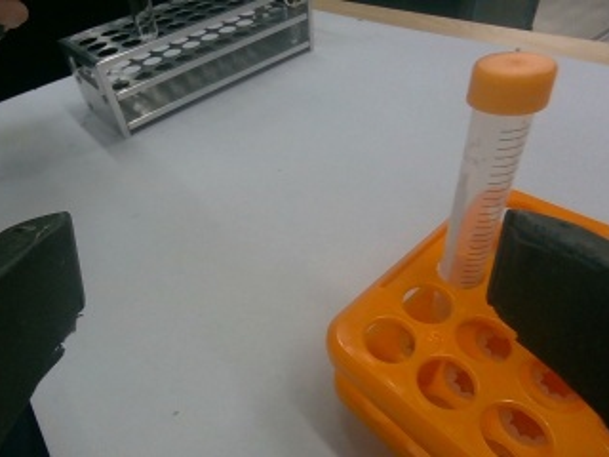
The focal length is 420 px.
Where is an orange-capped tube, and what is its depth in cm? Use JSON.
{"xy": [510, 84], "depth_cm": 11.0}
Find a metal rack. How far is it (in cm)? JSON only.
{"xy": [225, 37], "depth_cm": 41.6}
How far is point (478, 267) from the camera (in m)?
0.155
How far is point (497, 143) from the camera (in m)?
0.122
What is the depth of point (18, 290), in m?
0.067
